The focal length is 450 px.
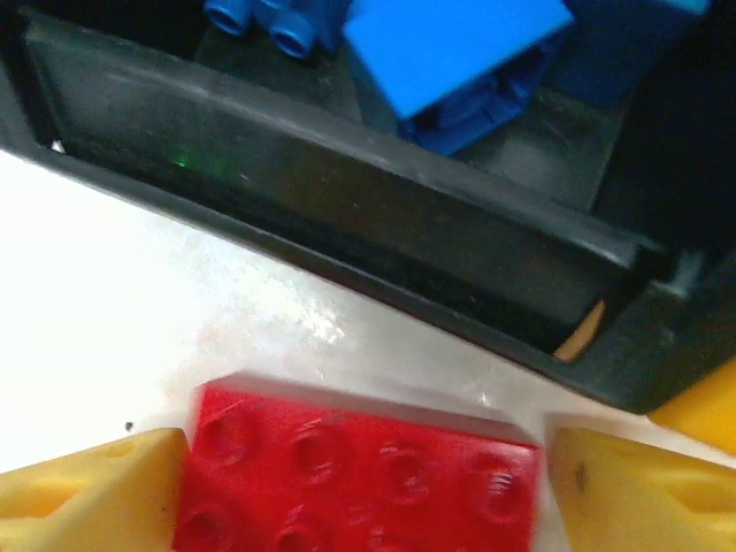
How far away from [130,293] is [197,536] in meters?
0.056

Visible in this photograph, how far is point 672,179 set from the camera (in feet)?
0.212

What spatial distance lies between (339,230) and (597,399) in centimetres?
4.4

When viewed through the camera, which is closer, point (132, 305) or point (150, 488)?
point (150, 488)

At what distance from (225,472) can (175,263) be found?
1.98 inches

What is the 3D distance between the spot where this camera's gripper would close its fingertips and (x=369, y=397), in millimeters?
12

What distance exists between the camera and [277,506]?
0.079 m

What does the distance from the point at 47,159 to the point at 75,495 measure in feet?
0.173

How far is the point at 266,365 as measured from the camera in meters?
0.103

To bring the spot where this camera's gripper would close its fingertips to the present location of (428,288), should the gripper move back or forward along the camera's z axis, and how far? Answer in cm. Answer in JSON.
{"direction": "back", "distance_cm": 2.9}

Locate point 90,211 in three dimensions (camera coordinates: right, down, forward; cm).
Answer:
(-6.8, -1.7, 10.9)

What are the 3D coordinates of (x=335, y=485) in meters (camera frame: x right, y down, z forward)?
(-0.006, 0.036, 0.079)

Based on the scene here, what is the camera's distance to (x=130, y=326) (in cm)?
10.6

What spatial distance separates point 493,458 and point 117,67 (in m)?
0.084

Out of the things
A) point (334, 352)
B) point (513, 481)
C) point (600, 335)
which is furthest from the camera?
point (334, 352)

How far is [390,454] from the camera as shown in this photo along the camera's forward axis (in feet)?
0.258

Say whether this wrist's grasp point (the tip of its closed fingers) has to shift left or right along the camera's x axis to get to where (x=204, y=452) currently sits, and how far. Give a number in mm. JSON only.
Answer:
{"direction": "left", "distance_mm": 30}

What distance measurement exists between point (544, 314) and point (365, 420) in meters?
0.038

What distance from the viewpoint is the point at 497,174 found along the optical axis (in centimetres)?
9.7

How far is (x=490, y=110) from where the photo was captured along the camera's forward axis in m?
0.087

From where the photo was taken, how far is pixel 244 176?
0.211ft

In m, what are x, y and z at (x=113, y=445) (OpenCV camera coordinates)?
(-0.046, 0.030, 0.081)

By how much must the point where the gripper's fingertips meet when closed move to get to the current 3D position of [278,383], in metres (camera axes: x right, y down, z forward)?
(-0.020, -0.013, 0.005)

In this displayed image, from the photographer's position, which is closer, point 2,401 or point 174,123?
point 174,123

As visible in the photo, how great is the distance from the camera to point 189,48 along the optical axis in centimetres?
10.3

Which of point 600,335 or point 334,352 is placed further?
point 334,352

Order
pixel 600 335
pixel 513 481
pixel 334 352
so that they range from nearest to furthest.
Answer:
pixel 600 335
pixel 513 481
pixel 334 352
